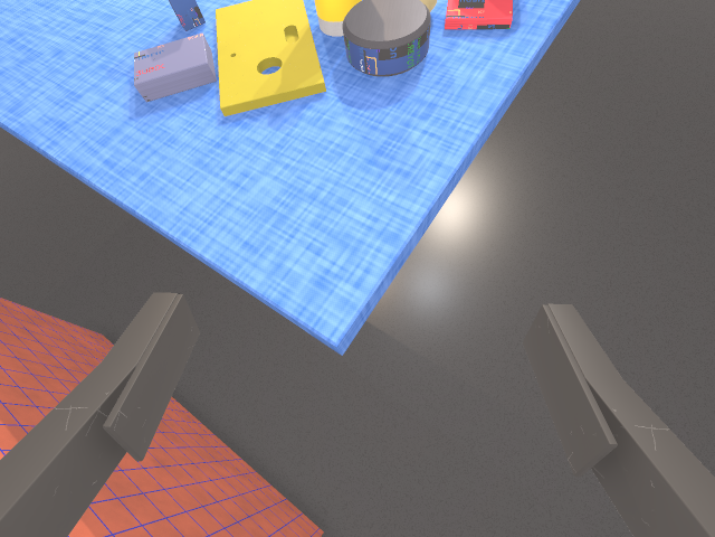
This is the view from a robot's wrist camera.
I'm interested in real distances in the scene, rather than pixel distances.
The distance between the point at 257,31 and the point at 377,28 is 15 centimetres.
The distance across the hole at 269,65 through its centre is 3 centimetres.
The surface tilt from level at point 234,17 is 0 deg.
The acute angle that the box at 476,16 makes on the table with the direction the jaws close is 9 deg.
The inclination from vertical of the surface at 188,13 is 0 deg.
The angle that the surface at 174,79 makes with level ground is 89 deg.
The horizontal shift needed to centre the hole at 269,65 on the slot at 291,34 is 5 centimetres.
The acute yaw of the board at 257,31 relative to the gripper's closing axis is 76 deg.
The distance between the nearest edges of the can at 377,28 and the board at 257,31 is 3 centimetres.
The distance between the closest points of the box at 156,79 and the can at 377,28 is 14 centimetres.
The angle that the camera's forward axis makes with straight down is 27 deg.
